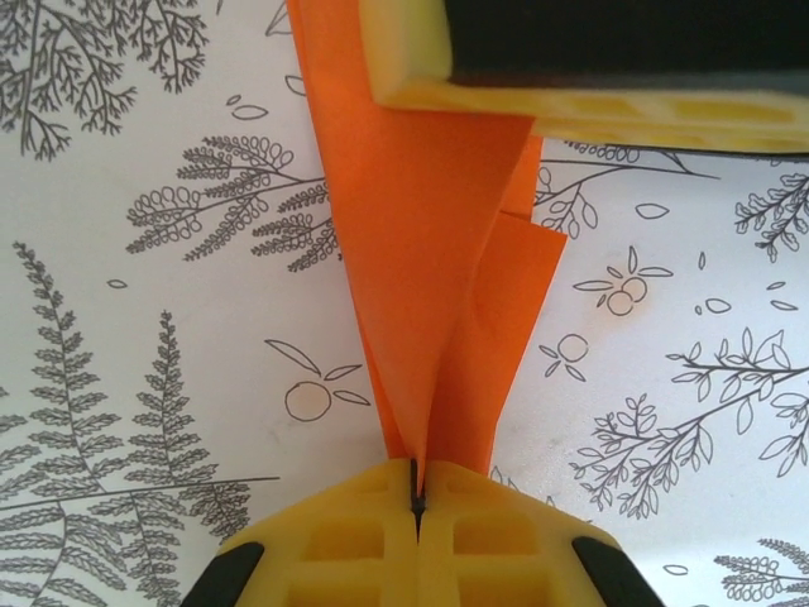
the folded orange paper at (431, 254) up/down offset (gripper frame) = Up: 42 mm.
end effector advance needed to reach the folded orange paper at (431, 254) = 11 mm.
